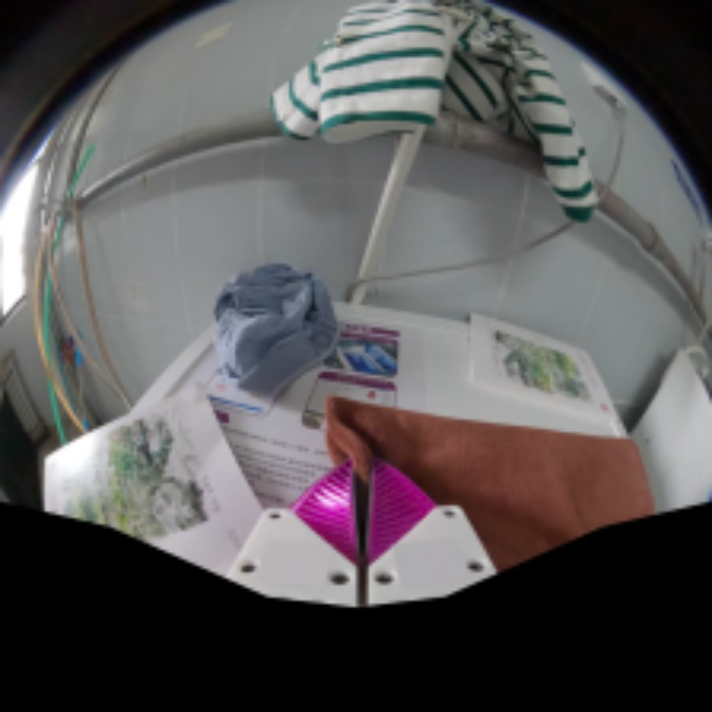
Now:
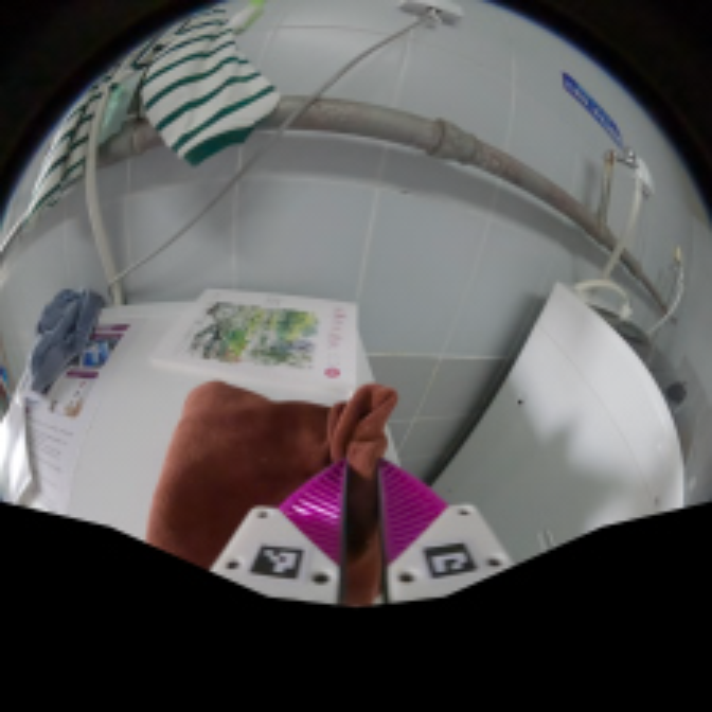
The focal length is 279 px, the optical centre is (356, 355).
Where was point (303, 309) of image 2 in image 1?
[562, 352]
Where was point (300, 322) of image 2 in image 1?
[567, 363]
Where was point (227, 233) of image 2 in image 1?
[504, 266]
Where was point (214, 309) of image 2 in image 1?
[500, 338]
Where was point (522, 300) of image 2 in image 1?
[655, 358]
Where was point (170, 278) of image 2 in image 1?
[431, 291]
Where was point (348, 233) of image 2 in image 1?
[585, 291]
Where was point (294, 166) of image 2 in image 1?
[563, 225]
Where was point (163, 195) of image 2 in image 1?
[445, 203]
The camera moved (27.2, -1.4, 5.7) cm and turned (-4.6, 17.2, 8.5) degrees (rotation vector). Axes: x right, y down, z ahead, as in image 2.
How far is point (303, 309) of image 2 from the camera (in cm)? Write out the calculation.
In image 1: (562, 352)
Lens distortion: too large to triangulate
Depth by eye: about 36.8 cm
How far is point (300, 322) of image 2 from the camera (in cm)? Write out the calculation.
In image 1: (567, 363)
Lens distortion: too large to triangulate
Depth by eye: about 34.2 cm
